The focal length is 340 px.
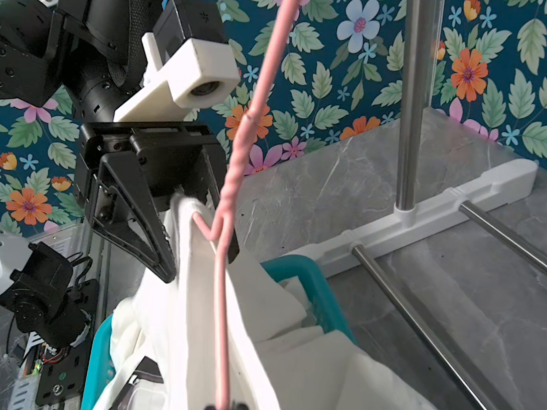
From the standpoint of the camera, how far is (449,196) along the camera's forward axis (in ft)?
1.71

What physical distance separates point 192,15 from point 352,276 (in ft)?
1.29

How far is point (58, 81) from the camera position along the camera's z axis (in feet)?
0.82

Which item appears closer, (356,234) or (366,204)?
(356,234)

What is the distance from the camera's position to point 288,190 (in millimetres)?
676

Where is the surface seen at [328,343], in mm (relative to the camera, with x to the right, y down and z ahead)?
(44, 110, 291)

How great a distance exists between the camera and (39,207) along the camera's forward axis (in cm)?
69.6

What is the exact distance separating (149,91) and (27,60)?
0.363 ft

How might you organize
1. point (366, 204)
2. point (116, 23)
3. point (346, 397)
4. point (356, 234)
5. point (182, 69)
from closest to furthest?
point (182, 69), point (116, 23), point (346, 397), point (356, 234), point (366, 204)

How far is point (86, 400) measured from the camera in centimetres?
28.7

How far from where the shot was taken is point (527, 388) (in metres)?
0.36

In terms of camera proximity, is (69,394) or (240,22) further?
(240,22)

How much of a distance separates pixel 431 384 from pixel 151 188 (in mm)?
339

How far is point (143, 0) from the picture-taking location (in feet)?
0.74

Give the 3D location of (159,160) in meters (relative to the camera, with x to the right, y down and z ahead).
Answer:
(-0.079, -0.029, 0.225)

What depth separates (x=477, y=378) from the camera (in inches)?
14.72

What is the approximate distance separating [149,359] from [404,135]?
14.34 inches
